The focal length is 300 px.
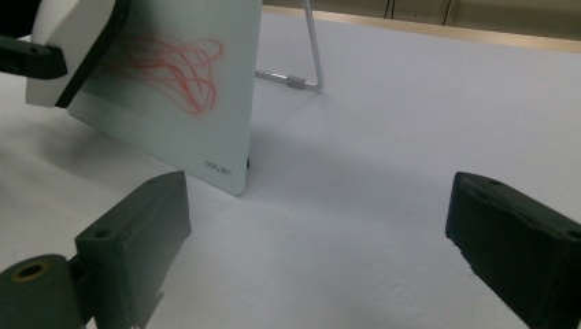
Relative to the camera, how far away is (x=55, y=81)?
18.1 centimetres

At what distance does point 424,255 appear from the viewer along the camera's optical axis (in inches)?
6.10

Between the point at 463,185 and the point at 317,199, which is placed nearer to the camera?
the point at 463,185

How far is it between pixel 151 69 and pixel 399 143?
7.21 inches

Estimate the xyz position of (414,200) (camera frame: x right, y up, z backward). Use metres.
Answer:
(0.076, -0.023, -0.182)

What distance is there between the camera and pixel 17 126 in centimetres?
26.8

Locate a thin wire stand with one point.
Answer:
[315,56]

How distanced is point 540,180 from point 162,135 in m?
0.256

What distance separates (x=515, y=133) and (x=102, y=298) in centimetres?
27.2

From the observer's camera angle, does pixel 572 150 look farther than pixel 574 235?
Yes

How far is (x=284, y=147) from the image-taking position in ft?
0.746

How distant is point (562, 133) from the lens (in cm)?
22.2

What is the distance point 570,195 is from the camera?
180 millimetres

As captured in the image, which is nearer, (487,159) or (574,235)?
(574,235)

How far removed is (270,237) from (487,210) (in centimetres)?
11.4

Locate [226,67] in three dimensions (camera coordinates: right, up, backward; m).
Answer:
(-0.035, 0.054, -0.166)

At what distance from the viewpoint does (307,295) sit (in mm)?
143

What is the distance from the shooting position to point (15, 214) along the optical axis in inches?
7.50
